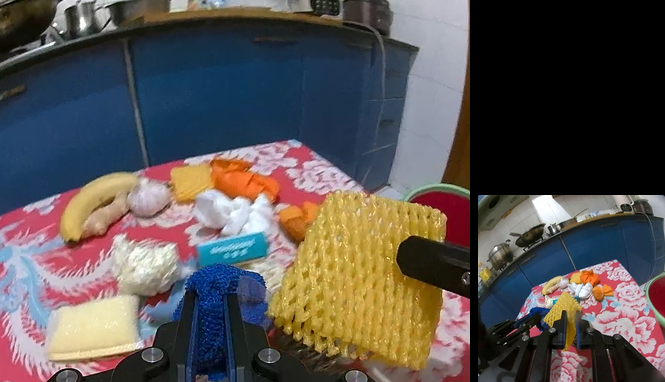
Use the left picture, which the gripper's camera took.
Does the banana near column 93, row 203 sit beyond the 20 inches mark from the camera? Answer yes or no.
no
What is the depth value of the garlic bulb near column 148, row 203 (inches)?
about 12.8 inches
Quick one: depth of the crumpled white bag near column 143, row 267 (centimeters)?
about 21.1 centimeters
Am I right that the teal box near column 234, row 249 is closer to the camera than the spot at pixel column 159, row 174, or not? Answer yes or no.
yes
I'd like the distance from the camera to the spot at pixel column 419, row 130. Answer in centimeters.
about 115.0 centimeters
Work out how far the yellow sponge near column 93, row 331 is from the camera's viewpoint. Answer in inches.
about 7.1 inches
